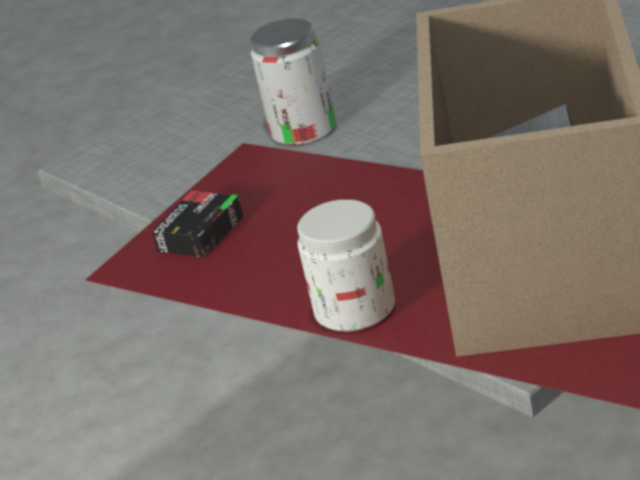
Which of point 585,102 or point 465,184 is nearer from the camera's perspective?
point 465,184

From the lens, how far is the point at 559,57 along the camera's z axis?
152.7 cm

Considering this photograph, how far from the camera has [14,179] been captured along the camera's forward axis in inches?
140.78

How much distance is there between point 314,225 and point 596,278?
27.5 centimetres

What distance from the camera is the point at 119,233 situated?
10.687 feet

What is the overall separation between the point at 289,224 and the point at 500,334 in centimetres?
35.8

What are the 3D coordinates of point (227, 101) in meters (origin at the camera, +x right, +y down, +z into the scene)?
(-0.122, -0.183, 1.940)

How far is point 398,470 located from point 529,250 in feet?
3.84

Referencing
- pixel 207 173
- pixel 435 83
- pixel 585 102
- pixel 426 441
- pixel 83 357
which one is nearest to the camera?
pixel 435 83

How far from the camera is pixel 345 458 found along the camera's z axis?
2476mm

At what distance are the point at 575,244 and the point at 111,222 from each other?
2114mm

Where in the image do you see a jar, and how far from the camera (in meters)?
[292,81], 1.746 meters

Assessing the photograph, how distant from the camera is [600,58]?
1525 mm

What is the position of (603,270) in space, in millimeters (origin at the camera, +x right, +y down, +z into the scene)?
(255, 27, 1324)

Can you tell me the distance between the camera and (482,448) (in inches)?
95.70

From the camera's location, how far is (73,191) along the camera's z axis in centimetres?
183.0

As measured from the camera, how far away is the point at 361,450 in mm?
2485

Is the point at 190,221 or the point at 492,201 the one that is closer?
the point at 492,201
